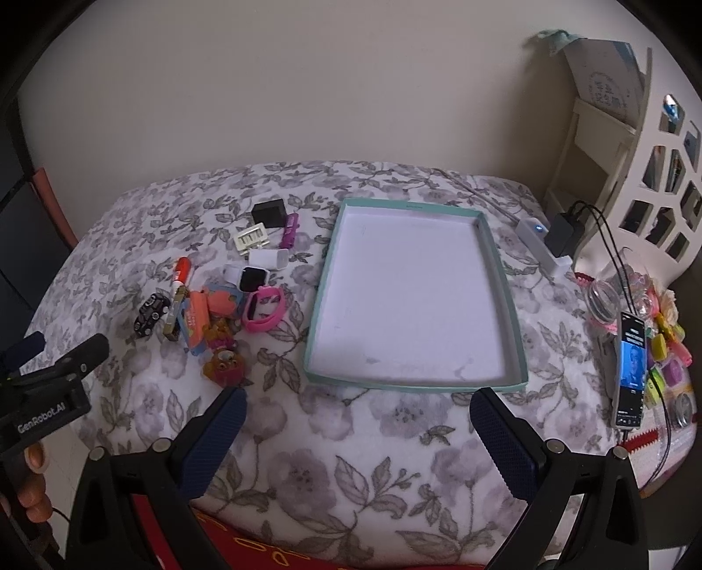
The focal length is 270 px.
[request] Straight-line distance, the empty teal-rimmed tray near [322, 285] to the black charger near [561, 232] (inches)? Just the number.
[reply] 14.2
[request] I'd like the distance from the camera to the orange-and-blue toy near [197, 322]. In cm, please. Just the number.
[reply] 27.9
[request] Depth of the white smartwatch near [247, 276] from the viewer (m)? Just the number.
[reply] 0.315
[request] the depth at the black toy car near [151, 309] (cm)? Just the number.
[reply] 30.6
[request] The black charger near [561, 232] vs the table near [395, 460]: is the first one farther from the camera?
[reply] yes
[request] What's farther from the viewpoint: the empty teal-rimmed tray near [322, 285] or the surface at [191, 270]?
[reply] surface at [191, 270]
